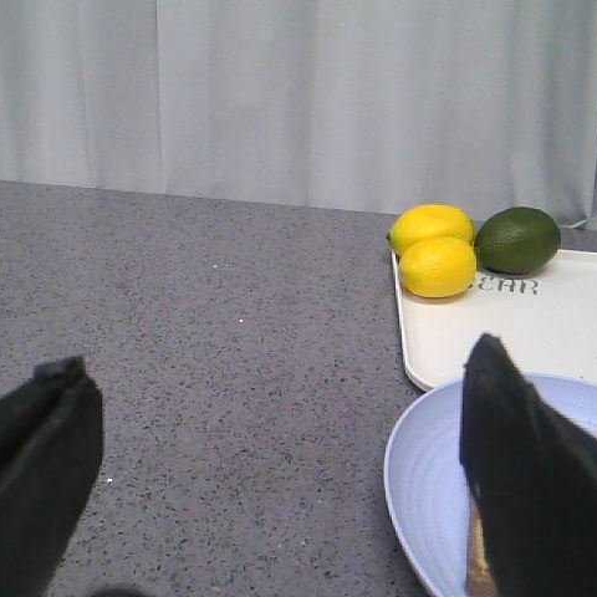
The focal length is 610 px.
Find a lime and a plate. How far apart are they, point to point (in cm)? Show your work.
Lime: at (516, 241), depth ≈ 59.2 cm
Plate: at (423, 473), depth ≈ 37.2 cm
Gap in the image plane ≈ 20.3 cm
Depth gap = 59.2 - 37.2 = 22.0 cm
Straight-line distance = √(gap in the image plane² + depth gap²) = √(20.3² + 22.0²) = 29.9 cm
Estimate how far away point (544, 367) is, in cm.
48.6
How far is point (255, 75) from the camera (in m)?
0.69
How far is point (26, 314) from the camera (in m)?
0.52
